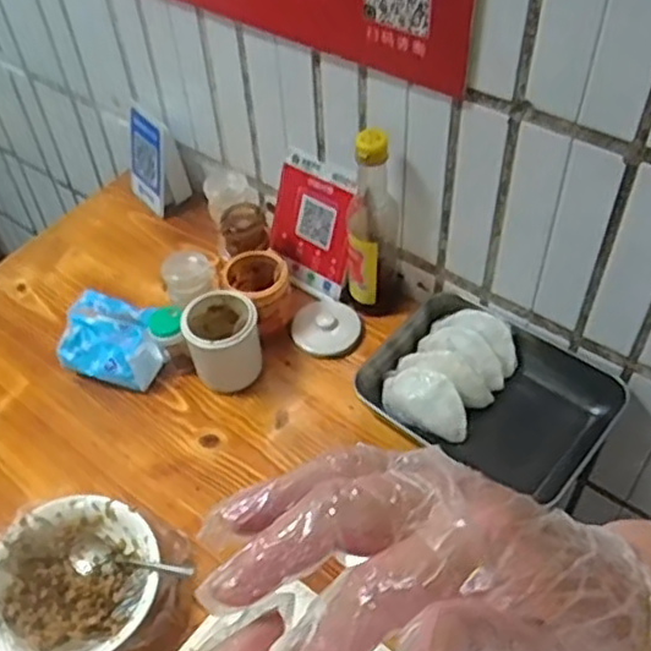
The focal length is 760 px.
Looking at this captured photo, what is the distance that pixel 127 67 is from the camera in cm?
106.4

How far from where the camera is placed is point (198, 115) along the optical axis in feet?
3.425

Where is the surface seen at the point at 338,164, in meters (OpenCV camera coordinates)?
(0.015, -0.191, 0.912)

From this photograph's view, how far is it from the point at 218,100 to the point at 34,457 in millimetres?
504

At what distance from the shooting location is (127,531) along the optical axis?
0.748 m

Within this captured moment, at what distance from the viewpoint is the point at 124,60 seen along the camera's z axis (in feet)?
3.477

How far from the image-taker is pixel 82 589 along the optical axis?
2.363 ft

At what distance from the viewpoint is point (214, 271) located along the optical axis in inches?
35.82

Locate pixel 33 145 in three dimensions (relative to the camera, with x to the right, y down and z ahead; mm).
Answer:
(-559, -345, 1441)

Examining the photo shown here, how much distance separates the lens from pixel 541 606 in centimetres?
22.7

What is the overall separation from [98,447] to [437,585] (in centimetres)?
70.2

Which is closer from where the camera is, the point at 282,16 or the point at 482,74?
the point at 482,74

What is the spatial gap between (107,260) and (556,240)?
1.999 feet

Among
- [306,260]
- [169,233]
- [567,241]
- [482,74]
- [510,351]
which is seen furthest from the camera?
[169,233]

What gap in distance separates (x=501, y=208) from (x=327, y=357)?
27.6cm

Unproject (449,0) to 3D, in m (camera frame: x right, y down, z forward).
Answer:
(0.108, -0.283, 0.680)

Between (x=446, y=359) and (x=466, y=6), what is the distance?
362 millimetres

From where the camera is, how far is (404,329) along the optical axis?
94.0 cm

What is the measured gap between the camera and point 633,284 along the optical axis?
30.36 inches

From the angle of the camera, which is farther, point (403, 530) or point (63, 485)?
point (63, 485)

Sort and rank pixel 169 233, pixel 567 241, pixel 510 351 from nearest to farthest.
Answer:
pixel 567 241, pixel 510 351, pixel 169 233

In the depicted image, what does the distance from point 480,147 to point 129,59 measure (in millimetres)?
542

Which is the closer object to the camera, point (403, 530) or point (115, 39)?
point (403, 530)
